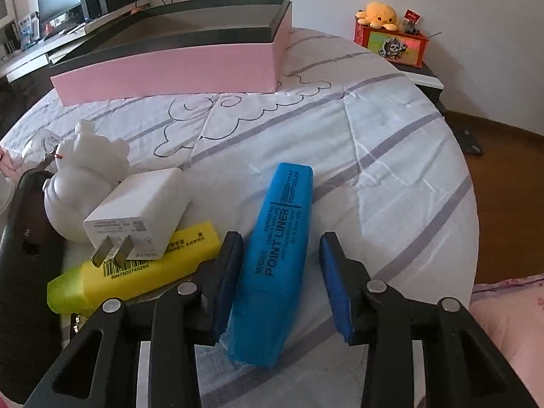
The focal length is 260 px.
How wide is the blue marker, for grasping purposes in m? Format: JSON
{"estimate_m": 0.024}
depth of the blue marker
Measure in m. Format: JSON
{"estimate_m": 0.093}
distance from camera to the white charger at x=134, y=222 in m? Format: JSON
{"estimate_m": 0.090}
